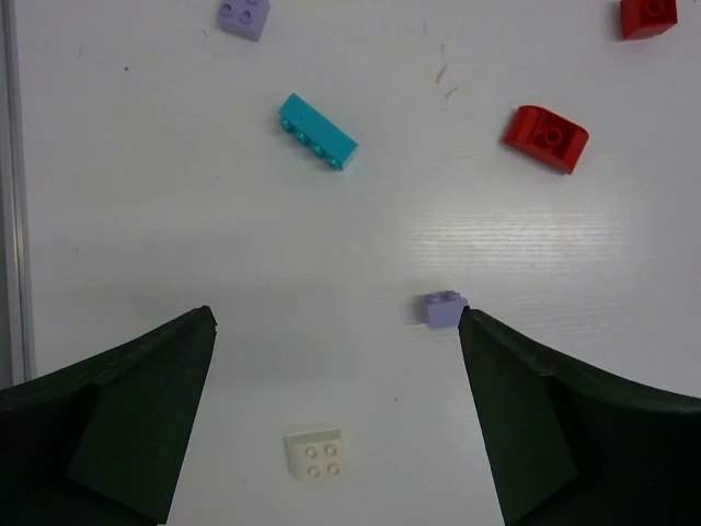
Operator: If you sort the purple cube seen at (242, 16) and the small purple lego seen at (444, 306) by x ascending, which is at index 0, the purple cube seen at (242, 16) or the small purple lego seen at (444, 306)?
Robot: the purple cube
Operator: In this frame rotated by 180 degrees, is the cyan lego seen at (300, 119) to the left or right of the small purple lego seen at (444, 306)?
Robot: right
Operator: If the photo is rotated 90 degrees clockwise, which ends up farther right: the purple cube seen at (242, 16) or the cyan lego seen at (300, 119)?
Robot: the purple cube
